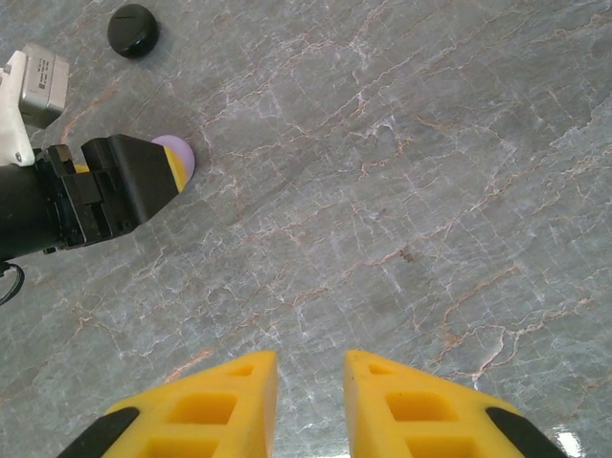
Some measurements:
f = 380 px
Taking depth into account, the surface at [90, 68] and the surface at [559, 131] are 419 millimeters apart.
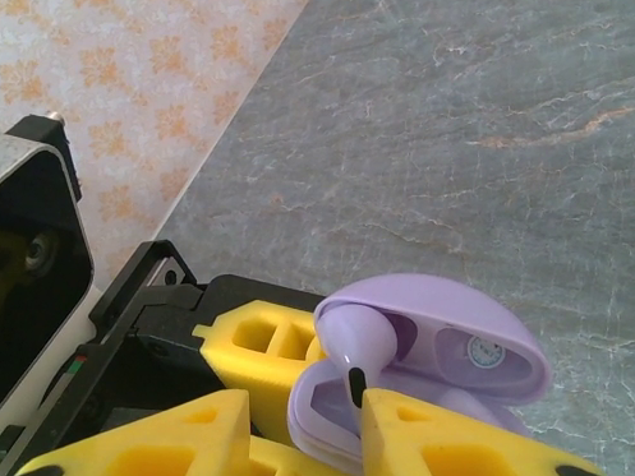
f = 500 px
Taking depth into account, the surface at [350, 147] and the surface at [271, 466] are 451 millimeters apart.
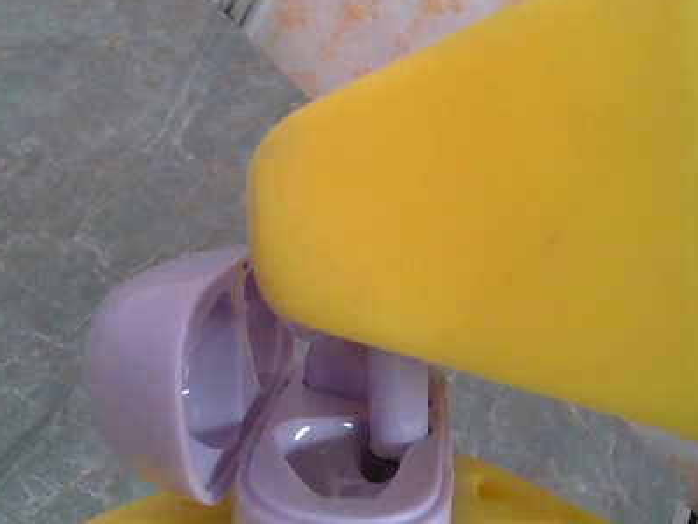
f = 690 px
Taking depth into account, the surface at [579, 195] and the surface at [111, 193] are 449 millimeters apart.
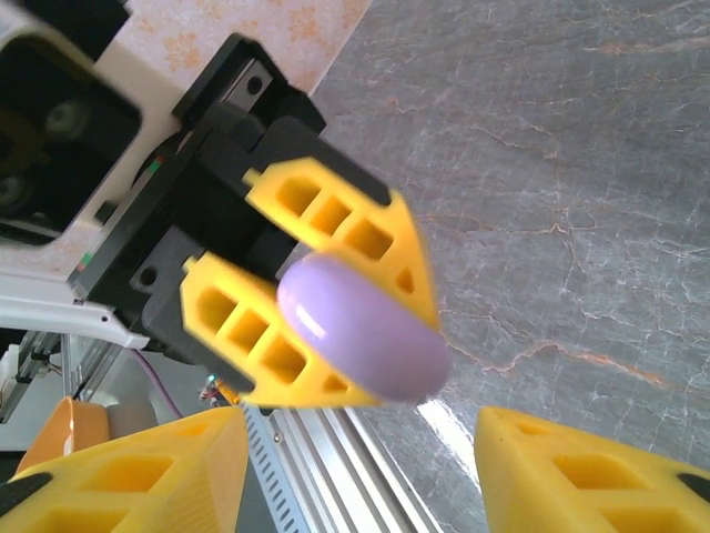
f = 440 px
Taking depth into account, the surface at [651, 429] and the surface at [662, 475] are 262 millimeters apart.
